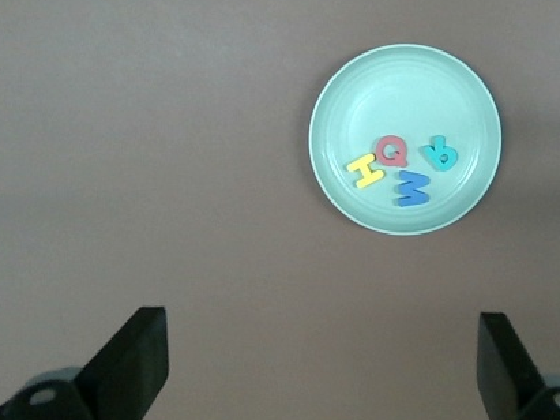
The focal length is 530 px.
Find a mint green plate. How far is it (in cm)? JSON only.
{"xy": [412, 92], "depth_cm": 56.5}
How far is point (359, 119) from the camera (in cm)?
56.8
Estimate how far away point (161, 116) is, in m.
0.573
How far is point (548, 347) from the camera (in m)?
0.595
